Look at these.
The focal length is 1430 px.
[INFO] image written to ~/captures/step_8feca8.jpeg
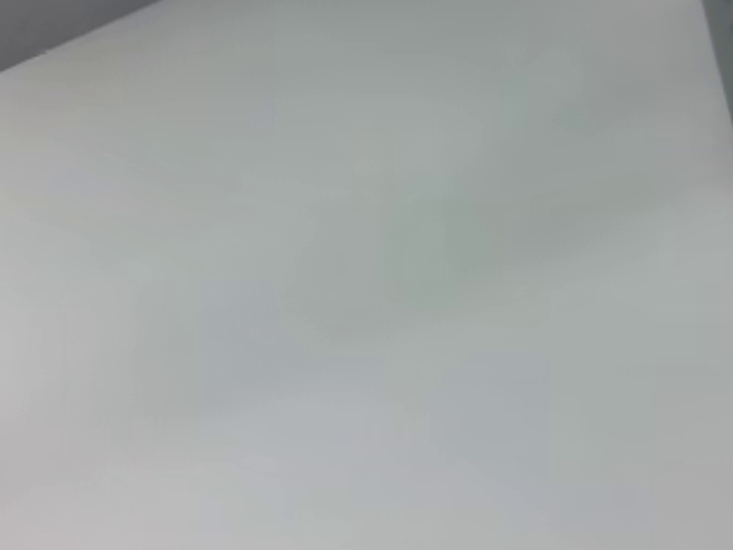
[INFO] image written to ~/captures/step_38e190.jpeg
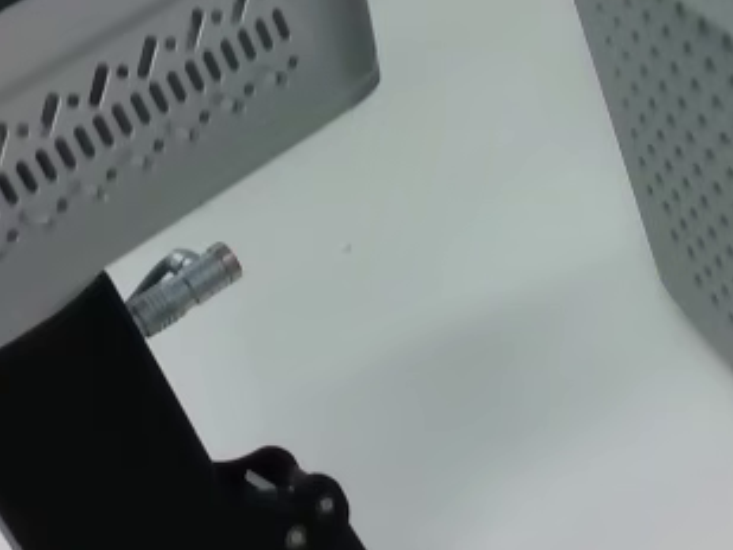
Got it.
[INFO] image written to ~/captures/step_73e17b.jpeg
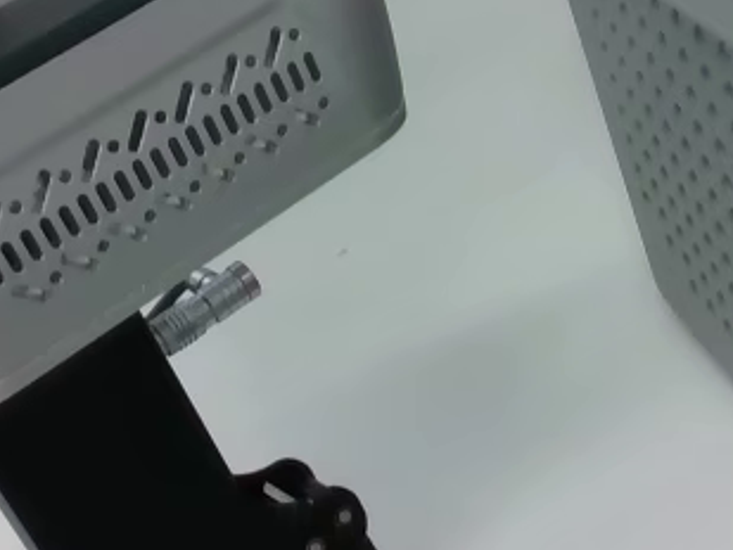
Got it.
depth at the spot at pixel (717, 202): 349 millimeters
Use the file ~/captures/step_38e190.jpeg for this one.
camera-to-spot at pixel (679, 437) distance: 417 millimeters
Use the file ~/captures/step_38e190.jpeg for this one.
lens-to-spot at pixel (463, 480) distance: 434 millimeters
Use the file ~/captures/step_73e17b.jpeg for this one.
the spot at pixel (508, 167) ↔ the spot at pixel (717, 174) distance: 209 millimeters
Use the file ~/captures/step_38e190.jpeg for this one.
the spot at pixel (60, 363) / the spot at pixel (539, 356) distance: 238 millimeters
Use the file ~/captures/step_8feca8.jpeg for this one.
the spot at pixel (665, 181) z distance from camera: 518 millimeters
